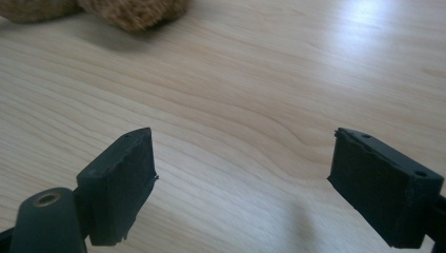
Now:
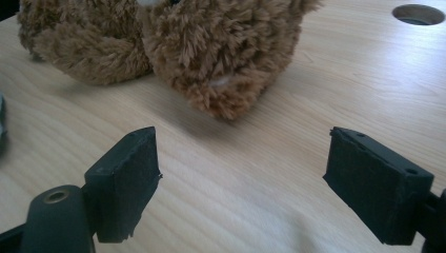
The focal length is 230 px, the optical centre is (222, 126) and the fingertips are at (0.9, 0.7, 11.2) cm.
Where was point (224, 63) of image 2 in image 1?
out of view
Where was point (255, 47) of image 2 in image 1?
out of view
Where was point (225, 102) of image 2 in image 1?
[132, 10]
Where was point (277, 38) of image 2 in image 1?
out of view
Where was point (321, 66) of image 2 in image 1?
[223, 1]
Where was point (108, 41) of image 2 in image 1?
out of view
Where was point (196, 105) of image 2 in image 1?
[110, 16]
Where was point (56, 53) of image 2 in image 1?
out of view
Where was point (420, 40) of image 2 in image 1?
out of view
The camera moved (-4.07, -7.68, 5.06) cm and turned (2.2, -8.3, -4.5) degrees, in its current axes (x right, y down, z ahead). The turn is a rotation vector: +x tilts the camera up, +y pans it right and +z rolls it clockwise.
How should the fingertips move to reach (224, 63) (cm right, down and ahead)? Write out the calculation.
In image 1: out of view, so can't triangulate
Depth by eye: about 14.4 cm
Right of the camera = (x - centre x) * depth / focal length = (224 - 222) * 14.4 / 230 = 0.1 cm
Down from the camera = (y - centre y) * depth / focal length = (63 - 126) * 14.4 / 230 = -3.9 cm
Offset = (right, down, depth) - fingertips = (0.1, -3.9, 14.4) - (0.9, 0.7, 11.2) = (-0.8, -4.6, 3.2) cm
Would closing now pinch that exact spot? no
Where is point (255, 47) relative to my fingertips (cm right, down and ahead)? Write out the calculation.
In image 1: out of view, so can't triangulate
Depth by eye: about 14.2 cm
Right of the camera = (x - centre x) * depth / focal length = (255 - 222) * 14.2 / 230 = 2.0 cm
Down from the camera = (y - centre y) * depth / focal length = (47 - 126) * 14.2 / 230 = -4.9 cm
Offset = (right, down, depth) - fingertips = (2.0, -4.9, 14.2) - (0.9, 0.7, 11.2) = (1.1, -5.6, 3.0) cm
Would closing now pinch that exact spot? no
